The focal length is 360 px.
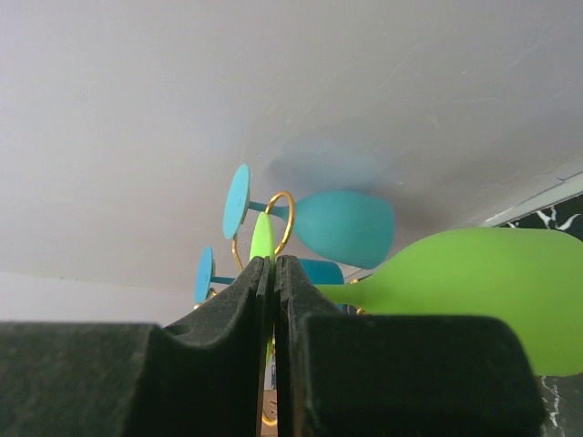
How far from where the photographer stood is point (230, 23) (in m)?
0.250

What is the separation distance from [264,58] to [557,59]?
0.218 m

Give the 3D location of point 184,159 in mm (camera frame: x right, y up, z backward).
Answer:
(-121, 70, -401)

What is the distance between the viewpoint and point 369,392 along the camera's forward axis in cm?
3.0

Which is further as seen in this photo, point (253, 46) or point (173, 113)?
point (173, 113)

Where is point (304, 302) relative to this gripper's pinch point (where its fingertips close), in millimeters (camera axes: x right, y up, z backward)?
(11, -4, 59)

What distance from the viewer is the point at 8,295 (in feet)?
2.429

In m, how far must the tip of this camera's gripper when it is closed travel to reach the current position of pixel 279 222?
0.225

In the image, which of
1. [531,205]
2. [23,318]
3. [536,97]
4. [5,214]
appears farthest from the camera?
[23,318]

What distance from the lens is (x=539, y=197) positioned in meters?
0.389

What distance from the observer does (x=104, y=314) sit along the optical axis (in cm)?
80.7

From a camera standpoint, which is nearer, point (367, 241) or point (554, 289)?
point (554, 289)

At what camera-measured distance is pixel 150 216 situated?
53.3 cm

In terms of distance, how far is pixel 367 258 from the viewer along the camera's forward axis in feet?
1.235

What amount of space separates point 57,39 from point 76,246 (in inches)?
18.48

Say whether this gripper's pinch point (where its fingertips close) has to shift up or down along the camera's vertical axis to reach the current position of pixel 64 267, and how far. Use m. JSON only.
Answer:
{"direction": "down", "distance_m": 0.078}

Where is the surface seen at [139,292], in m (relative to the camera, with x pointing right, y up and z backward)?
(-0.365, -0.170, -0.855)

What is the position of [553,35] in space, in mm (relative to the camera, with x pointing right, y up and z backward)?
(181, 130, -246)

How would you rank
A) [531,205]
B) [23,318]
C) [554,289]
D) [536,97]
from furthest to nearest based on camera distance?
[23,318] → [531,205] → [536,97] → [554,289]

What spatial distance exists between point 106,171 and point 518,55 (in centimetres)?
43.1

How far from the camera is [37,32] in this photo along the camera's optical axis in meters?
0.267

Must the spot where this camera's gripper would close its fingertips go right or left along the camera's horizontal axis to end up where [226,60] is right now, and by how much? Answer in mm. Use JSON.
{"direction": "left", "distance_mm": 44}

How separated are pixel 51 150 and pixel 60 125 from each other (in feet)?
0.180

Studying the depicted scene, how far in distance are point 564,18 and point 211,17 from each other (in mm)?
237

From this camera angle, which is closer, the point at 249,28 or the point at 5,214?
the point at 249,28

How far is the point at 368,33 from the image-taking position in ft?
0.828
